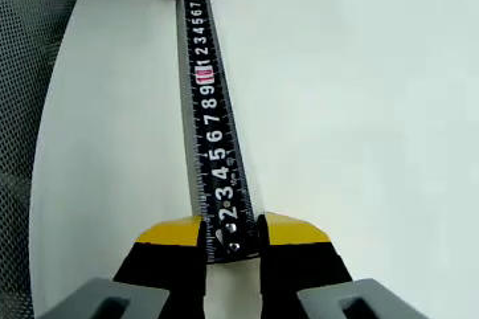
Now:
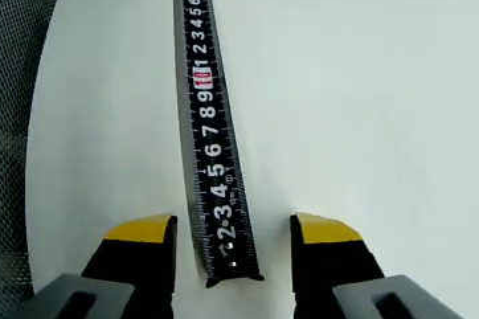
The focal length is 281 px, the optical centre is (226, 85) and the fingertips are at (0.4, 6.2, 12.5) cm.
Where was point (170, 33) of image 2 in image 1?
[175, 75]
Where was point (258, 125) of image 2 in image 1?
[267, 164]
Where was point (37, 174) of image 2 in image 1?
[43, 206]
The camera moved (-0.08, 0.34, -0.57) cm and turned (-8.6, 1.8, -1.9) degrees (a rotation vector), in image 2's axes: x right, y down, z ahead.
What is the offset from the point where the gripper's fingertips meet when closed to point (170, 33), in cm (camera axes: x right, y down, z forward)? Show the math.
Same point in image 1: (175, 75)
Lens distortion: small
Corrected for the turn = (175, 75) rotated by (8.6, -1.8, 1.9) degrees = (166, 30)
Shift in x = 166 − 170 = -4 px, too small to triangulate
Depth ≈ 18.1 cm
Right of the camera ≈ -3.8 cm
Down from the camera ≈ -3.4 cm
From the fingertips = (right, down, depth) − fingertips = (-3.8, -3.4, 18.1) − (0.4, 6.2, 12.5) = (-4.2, -9.6, 5.6) cm
Between the fingers? no
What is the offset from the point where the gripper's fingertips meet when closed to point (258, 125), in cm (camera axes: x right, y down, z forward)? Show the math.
Same point in image 1: (267, 164)
Lens distortion: small
Corrected for the turn = (267, 164) rotated by (8.6, -1.8, 1.9) degrees = (255, 121)
Shift in y = 121 − 125 = -4 px, too small to triangulate
Depth ≈ 15.4 cm
Right of the camera = (x − centre x) × depth ÷ focal length = (258 − 226) × 15.4 ÷ 281 = 1.8 cm
Down from the camera = (y − centre y) × depth ÷ focal length = (125 − 85) × 15.4 ÷ 281 = 2.2 cm
From the fingertips = (right, down, depth) − fingertips = (1.8, 2.2, 15.4) − (0.4, 6.2, 12.5) = (1.4, -4.0, 2.9) cm
Between the fingers? no
